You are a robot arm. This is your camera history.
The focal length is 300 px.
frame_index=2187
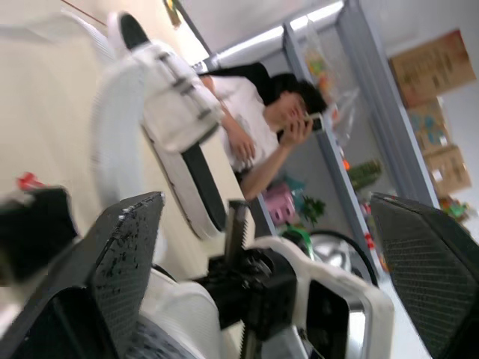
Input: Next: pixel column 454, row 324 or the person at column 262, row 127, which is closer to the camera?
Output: pixel column 454, row 324
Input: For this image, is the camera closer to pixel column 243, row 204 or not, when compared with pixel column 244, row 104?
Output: yep
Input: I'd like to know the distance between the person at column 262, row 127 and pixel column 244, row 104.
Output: 12.4 cm
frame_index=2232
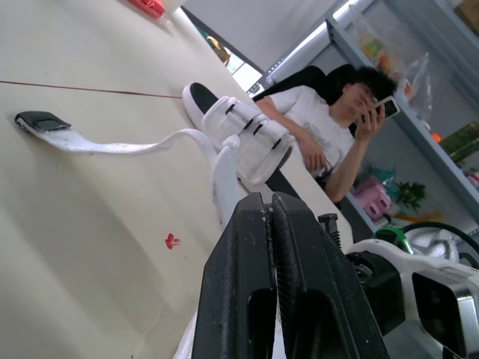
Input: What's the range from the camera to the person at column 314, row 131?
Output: 126.3 cm
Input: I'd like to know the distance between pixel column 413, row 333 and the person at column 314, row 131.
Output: 111.1 cm
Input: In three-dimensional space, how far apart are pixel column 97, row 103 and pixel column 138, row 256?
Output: 13.4 cm
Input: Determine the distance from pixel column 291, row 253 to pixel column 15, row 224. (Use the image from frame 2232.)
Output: 13.0 cm
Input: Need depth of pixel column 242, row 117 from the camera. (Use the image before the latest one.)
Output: 125.8 cm
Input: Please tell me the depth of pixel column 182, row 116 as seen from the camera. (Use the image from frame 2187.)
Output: 30.2 cm
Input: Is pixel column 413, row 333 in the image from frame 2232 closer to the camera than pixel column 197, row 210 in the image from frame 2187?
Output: yep
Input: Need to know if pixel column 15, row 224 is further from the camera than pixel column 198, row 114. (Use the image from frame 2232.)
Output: nope
